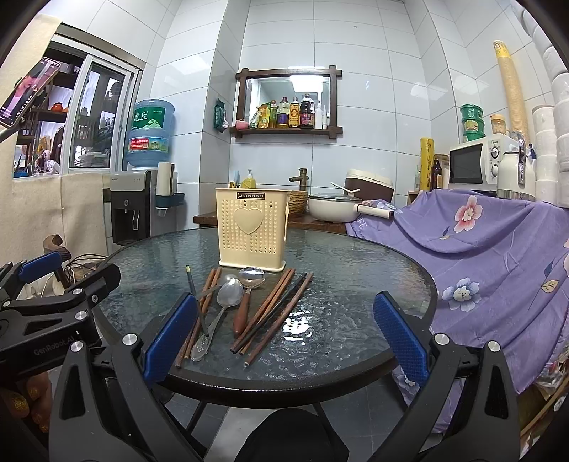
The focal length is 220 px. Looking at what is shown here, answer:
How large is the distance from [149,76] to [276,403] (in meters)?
1.781

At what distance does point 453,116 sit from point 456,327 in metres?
1.200

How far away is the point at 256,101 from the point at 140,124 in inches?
33.98

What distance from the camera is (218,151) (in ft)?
4.362

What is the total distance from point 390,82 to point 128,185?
1838mm

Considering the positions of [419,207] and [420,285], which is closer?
[420,285]

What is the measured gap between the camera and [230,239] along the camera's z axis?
0.424 metres

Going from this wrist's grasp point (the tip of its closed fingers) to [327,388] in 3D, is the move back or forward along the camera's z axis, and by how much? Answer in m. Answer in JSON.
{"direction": "forward", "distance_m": 0.020}

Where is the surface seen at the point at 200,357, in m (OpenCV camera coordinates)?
(-0.082, 0.126, 0.178)

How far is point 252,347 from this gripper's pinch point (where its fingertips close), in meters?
0.120

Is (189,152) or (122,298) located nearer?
(122,298)

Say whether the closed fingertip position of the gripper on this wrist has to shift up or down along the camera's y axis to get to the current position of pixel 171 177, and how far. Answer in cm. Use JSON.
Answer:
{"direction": "up", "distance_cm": 29.7}

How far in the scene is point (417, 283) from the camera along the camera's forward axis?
0.367 meters

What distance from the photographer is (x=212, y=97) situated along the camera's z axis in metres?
1.126

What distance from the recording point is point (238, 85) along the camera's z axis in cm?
138.6

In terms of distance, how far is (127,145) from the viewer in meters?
1.040

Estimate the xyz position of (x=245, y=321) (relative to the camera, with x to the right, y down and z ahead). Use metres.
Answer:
(-0.046, 0.108, 0.240)

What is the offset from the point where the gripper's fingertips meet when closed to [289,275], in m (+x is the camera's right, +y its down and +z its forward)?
(0.009, 0.047, 0.260)

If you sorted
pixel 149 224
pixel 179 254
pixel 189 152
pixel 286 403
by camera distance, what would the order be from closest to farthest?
pixel 286 403 < pixel 179 254 < pixel 149 224 < pixel 189 152

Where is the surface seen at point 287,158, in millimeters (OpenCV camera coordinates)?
(23, -486, 1447)

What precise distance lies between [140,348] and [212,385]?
0.378 feet

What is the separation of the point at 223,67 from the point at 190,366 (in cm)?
161.9

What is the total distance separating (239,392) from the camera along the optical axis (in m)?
0.140

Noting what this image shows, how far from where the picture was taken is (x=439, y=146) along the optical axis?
1.129 m

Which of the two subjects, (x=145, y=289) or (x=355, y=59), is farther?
(x=355, y=59)

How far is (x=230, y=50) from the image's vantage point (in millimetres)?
1175

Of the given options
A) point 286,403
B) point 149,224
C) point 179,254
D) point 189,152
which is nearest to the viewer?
point 286,403
